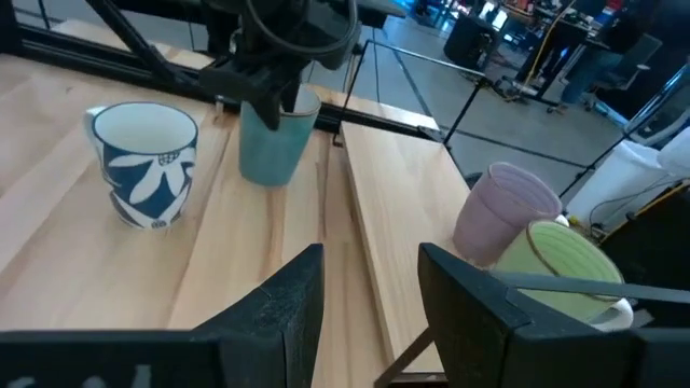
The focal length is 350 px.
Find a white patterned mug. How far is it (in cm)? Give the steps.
Pixel: (142, 134)
Opposite edges: (141, 102), (141, 227)
Size in pixels = 227 - 102 = 125 px
True size ≈ 12.5 cm
Depth = focal length * true size / size in pixels = 350 * 12.5 / 125 = 35.0 cm
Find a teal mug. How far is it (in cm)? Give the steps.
Pixel: (272, 149)
Opposite edges: (241, 134), (309, 136)
Size in pixels = sqrt((309 - 241)^2 + (136 - 134)^2) = 68 px
True size ≈ 8.2 cm
Depth = focal length * true size / size in pixels = 350 * 8.2 / 68 = 42.2 cm
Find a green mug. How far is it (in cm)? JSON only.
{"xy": [564, 257], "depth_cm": 32.0}
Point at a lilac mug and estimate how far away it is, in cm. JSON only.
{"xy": [511, 199], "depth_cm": 34.8}
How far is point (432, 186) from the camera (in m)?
0.517
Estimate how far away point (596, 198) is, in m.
2.343
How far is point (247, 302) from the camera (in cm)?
6.7
